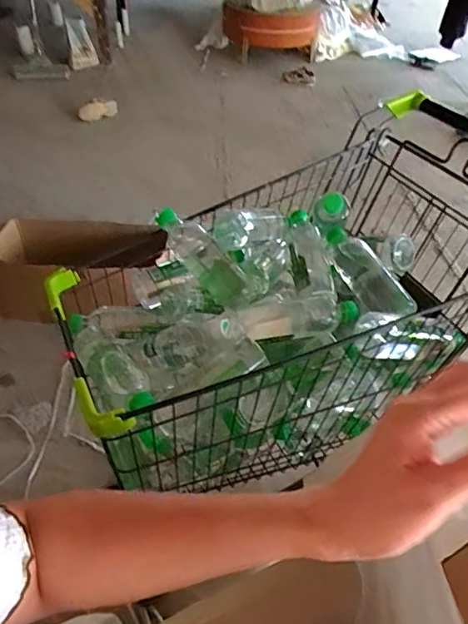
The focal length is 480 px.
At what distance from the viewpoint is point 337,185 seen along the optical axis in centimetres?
93.6

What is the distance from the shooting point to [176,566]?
1.070ft

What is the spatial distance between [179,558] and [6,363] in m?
1.54

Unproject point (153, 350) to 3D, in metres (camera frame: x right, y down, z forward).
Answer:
(-0.126, 0.061, 0.759)

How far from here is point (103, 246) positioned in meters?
1.69

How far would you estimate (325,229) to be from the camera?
0.85 meters

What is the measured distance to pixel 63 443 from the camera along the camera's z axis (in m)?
1.44

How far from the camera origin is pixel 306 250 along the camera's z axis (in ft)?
2.91

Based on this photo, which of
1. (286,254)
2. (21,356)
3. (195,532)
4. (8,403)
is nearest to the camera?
(195,532)

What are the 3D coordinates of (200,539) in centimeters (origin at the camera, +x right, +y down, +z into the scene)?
(-2.3, 15.4, 32.6)

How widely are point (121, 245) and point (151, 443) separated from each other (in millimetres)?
1183

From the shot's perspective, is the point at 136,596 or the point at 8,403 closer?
the point at 136,596

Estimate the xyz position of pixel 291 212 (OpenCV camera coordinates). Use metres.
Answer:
(0.111, -0.191, 0.927)

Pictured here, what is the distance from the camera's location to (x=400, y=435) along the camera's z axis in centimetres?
26.5

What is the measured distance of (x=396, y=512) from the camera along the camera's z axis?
26.0cm

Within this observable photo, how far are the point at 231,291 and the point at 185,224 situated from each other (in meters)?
0.14

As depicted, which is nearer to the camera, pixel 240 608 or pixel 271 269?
pixel 240 608

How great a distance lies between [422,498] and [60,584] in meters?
0.25

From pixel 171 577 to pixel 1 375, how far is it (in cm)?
145.4

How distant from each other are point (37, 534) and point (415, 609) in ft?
1.65

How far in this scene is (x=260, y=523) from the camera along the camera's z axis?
30.6 cm

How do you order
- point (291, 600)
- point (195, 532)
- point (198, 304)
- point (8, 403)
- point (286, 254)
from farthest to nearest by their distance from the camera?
point (8, 403)
point (286, 254)
point (198, 304)
point (291, 600)
point (195, 532)

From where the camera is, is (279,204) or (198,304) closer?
(198,304)
